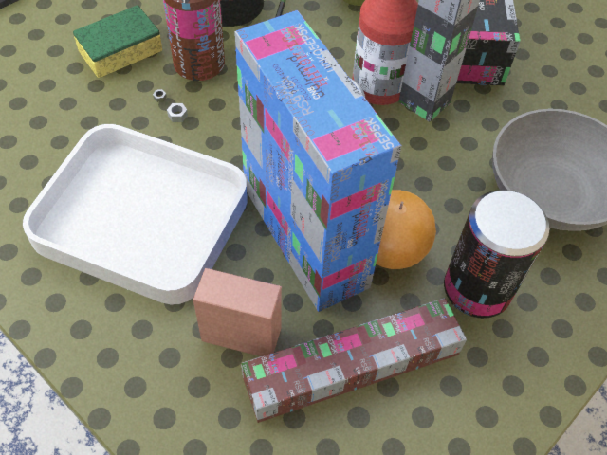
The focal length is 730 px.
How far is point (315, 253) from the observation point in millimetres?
627

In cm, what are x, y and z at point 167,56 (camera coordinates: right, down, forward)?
(-16.2, -20.4, 87.3)

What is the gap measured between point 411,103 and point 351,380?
0.347 m

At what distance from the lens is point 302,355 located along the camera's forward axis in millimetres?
631

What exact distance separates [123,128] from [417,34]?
321mm

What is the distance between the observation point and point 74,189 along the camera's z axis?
2.492 ft

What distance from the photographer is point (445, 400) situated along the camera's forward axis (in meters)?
0.650

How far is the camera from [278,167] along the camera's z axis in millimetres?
627

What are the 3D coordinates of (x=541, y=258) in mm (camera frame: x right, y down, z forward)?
(236, 31, 734)

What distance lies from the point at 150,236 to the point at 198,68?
21.6 cm

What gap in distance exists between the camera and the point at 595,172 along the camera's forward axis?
0.781 meters

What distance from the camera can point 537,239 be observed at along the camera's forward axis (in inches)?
23.61

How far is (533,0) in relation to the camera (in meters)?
0.947

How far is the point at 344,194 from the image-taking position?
1.787 feet

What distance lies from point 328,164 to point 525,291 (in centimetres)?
29.7

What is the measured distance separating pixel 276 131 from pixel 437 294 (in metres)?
0.237

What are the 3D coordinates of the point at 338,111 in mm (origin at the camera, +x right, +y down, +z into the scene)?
(26, -86, 545)
